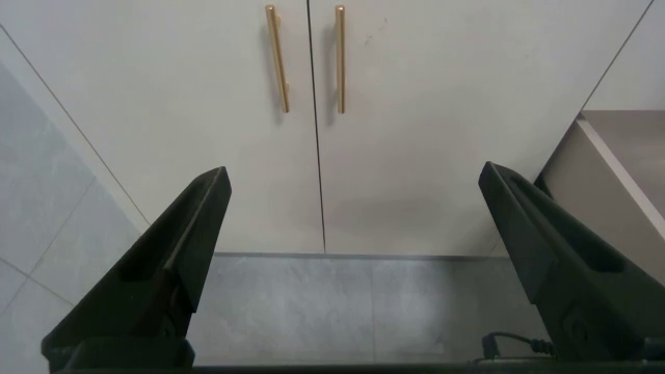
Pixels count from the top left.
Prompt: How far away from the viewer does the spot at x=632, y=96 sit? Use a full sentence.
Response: The z-distance from the camera to the spot at x=632, y=96 is 48.7 cm.

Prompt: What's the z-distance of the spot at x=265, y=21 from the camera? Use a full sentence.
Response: Seen from the camera, the spot at x=265, y=21 lies at a depth of 40.8 cm.

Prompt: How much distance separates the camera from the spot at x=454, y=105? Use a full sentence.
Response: The scene depth at the spot at x=454, y=105 is 50.3 cm.

